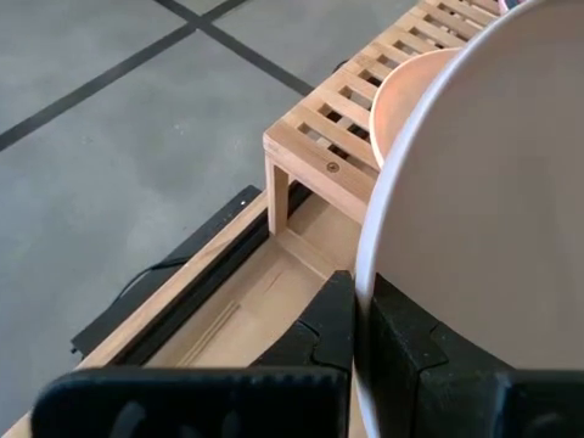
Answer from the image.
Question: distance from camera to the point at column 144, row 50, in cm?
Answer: ~182.9 cm

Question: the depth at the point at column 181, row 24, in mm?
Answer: ~1932 mm

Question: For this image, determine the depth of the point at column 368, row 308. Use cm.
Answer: ~8.8 cm

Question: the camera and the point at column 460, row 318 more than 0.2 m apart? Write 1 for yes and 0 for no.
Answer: 0

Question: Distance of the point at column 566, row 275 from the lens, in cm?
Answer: ~13.5 cm

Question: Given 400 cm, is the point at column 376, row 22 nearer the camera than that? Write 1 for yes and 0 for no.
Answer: 1

